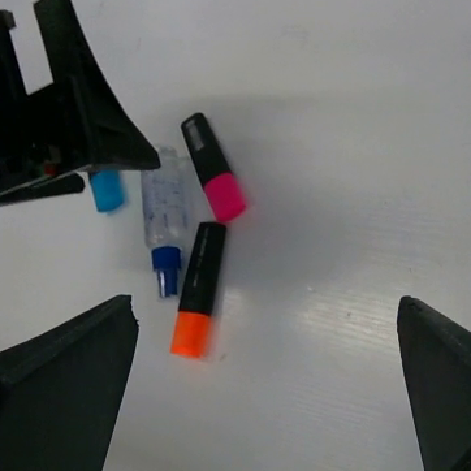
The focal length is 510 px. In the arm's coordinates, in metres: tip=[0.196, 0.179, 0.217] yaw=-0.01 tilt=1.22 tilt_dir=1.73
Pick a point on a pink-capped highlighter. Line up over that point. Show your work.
Pink-capped highlighter: at (223, 190)
Where the gripper would land: (410, 364)
Offset right in the image ≈ -0.130 m
Offset up in the image ≈ 0.135 m
Image right, in the arm's axes = (cos(yaw), sin(yaw)) = (cos(-0.01), sin(-0.01)) = (1.000, -0.010)
Image up, in the arm's axes = (-sin(yaw), cos(yaw)) = (0.010, 1.000)
Move = offset right × image right + offset up × image up = -0.130 × (1.000, -0.010) + 0.135 × (0.010, 1.000) = (-0.129, 0.136) m
Target = tip + move = (0.196, 0.179) + (-0.129, 0.136) = (0.067, 0.315) m
Distance to move = √((-0.129)² + 0.136²) = 0.187 m
Lined up before the move (within 0.02 m)? 0.187 ≥ 0.02, so no
